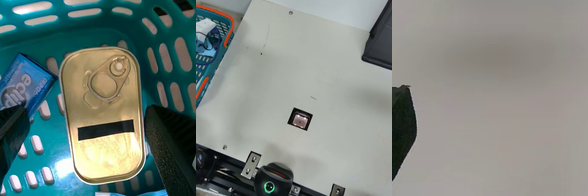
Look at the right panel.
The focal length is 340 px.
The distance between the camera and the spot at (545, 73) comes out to 47 centimeters.
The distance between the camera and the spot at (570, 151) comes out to 43 centimeters.
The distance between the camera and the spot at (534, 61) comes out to 48 centimeters.
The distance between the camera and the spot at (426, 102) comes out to 48 centimeters.
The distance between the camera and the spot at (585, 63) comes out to 47 centimeters.
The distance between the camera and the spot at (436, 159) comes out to 45 centimeters.
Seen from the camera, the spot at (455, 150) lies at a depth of 45 centimeters.
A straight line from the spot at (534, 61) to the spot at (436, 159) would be 19 centimeters long.
